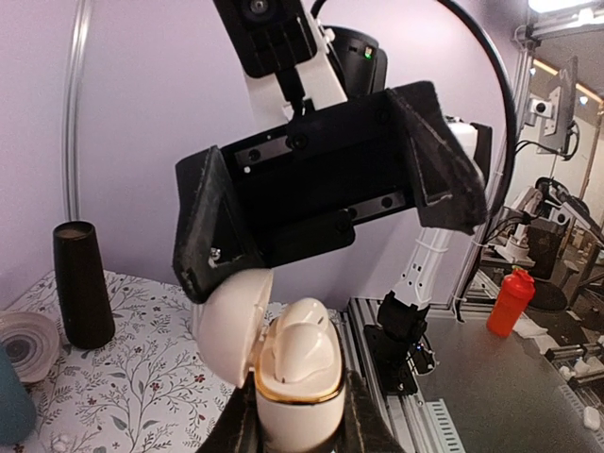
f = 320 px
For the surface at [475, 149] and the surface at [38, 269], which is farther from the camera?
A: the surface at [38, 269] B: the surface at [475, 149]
A
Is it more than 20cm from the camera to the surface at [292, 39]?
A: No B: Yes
A
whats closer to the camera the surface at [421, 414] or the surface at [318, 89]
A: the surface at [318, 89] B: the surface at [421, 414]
A
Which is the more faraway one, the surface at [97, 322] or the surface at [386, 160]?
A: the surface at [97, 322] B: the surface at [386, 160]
A
